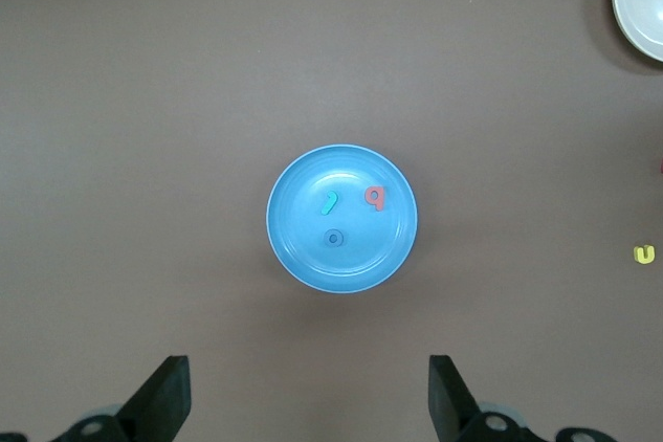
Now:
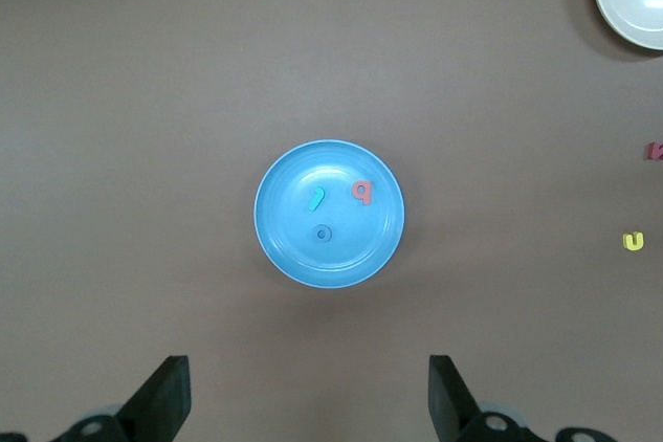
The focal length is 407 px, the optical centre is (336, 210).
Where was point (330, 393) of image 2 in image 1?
[336, 398]
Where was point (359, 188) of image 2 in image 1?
[373, 193]
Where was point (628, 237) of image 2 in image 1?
[640, 250]
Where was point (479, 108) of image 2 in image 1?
[494, 117]
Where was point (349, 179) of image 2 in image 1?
[362, 184]
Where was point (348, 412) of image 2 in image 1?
[354, 418]
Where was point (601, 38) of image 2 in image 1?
[618, 50]
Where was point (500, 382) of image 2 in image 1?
[507, 392]
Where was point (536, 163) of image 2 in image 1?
[550, 174]
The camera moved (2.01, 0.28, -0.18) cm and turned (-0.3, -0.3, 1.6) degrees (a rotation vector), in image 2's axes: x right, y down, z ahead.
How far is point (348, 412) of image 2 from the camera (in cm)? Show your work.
Same point in image 1: (354, 418)
Lens distortion: small
With the camera's turn undone = (354, 418) rotated by (0.3, 0.3, -1.6) degrees = (362, 415)
Parallax in x = 362 - 348 = 14 px
Pixels from centre = 362 - 336 = 26 px
Depth = (focal length * move right - pixels from centre * move ahead) / parallax = (407 * 2.01 - 26 * (-0.18)) / 14 = (818.07 - (-4.68)) / 14 = 822.75 / 14 = 58.8 cm
